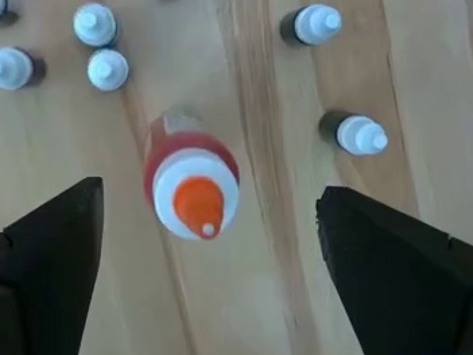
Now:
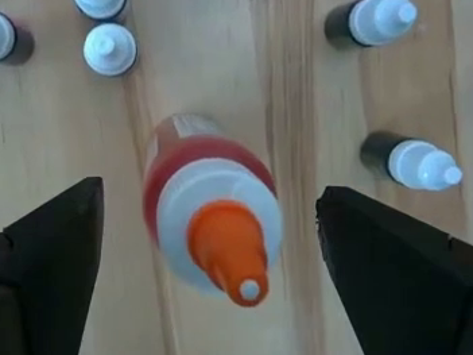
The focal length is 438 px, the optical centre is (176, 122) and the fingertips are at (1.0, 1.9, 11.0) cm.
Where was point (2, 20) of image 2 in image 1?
[22, 56]
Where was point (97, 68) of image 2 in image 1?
[100, 86]
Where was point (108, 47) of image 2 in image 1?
[107, 72]
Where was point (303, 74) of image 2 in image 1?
[266, 70]
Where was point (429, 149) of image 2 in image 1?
[365, 121]
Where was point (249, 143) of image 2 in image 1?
[221, 133]
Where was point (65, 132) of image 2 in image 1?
[78, 138]
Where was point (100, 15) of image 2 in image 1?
[97, 43]
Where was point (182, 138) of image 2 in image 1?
[168, 135]
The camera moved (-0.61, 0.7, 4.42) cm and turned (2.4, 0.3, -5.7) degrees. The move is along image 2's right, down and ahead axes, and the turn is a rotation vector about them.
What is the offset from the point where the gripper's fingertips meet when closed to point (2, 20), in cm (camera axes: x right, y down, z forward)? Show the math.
Match in image 1: (22, 56)
Lens distortion: small
Without the rotation = (22, 56) rotated by (-2.4, -0.3, 5.7) degrees = (27, 60)
Shift in y = 60 - 20 = 40 px
Pixels from centre = 60 - 122 = -62 px
Depth = (focal length * move down - pixels from centre * move ahead) / shift = (438 * 0.7 - (-62) * 4.42) / 40 = (306.6 - (-274.04)) / 40 = 580.64 / 40 = 14.5 cm
Right of the camera = (x - centre x) * depth / focal length = (2 - 176) * 14.5 / 438 = -5.8 cm
Down from the camera = (y - centre y) * depth / focal length = (20 - 122) * 14.5 / 438 = -3.4 cm
Offset = (right, down, depth) - fingertips = (-5.8, -3.4, 14.5) - (1.0, 1.9, 11.0) = (-6.8, -5.3, 3.5) cm
Would the fingertips close on that exact spot? no
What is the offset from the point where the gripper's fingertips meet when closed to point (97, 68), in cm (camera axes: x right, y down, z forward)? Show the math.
Match in image 1: (100, 86)
Lens distortion: small
Without the rotation = (100, 86) rotated by (-2.4, -0.3, 5.7) degrees = (101, 97)
Shift in y = 97 - 68 = 29 px
Pixels from centre = 97 - 122 = -25 px
Depth = (focal length * move down - pixels from centre * move ahead) / shift = (438 * 0.7 - (-25) * 4.42) / 29 = (306.6 - (-110.5)) / 29 = 417.1 / 29 = 14.4 cm
Right of the camera = (x - centre x) * depth / focal length = (97 - 176) * 14.4 / 438 = -2.6 cm
Down from the camera = (y - centre y) * depth / focal length = (68 - 122) * 14.4 / 438 = -1.8 cm
Offset = (right, down, depth) - fingertips = (-2.6, -1.8, 14.4) - (1.0, 1.9, 11.0) = (-3.6, -3.7, 3.4) cm
Would the fingertips close on that exact spot? no
